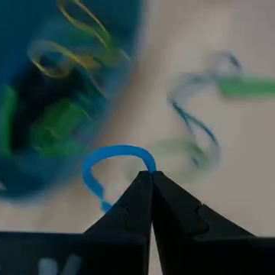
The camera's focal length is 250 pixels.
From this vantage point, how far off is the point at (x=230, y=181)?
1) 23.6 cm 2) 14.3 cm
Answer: 1
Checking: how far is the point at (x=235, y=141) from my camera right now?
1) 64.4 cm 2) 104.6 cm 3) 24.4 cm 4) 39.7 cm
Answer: 3
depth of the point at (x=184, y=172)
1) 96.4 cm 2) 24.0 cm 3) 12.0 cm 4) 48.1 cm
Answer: 2
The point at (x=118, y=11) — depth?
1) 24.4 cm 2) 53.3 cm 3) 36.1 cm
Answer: 1
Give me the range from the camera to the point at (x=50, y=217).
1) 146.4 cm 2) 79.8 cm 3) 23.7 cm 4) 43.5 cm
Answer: 3
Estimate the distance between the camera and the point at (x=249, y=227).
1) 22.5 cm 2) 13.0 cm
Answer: 1
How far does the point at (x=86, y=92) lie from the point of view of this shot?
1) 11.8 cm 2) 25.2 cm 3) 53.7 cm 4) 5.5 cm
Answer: 2
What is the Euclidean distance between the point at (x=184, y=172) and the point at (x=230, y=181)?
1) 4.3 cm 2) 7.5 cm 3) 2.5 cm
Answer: 1
